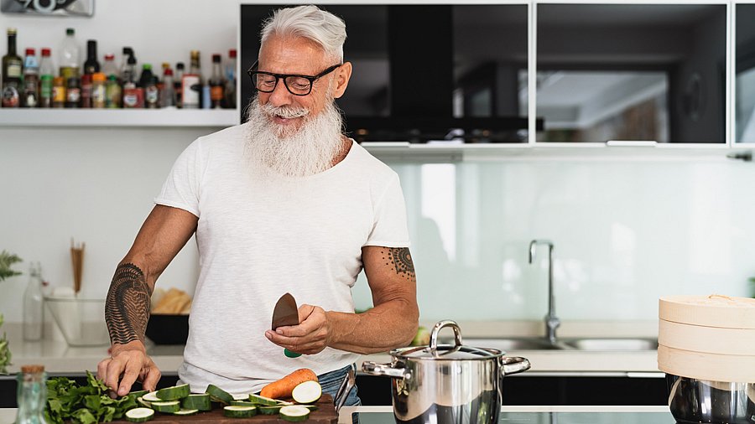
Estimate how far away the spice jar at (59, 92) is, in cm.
313.9
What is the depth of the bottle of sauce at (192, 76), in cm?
314.3
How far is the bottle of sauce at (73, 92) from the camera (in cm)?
313.1
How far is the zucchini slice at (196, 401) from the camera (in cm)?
134.8
